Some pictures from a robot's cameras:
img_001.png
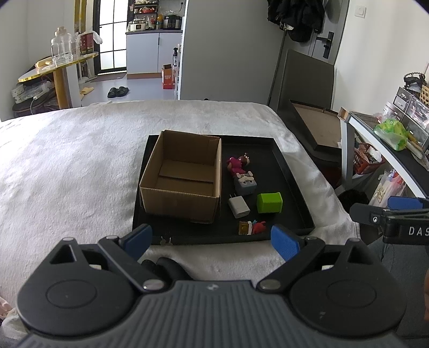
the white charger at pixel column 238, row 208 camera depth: 421 mm
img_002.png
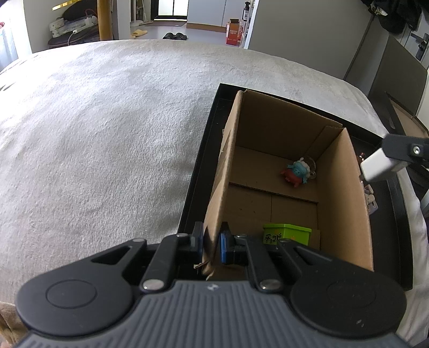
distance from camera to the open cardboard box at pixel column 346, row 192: 182 mm
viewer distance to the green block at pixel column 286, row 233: 166 mm
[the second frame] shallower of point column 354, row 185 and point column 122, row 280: point column 122, row 280
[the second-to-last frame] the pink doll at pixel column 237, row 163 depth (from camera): 502 mm
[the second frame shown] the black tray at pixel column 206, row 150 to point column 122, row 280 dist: 224 mm
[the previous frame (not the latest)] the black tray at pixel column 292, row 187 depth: 495 mm
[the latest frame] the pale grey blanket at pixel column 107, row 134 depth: 277 mm
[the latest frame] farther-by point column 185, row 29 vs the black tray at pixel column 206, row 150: 1751 mm
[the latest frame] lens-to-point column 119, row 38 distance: 1244 mm
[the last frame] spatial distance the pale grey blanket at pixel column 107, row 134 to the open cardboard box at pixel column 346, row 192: 335 mm
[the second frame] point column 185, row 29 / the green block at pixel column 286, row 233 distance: 2715 mm
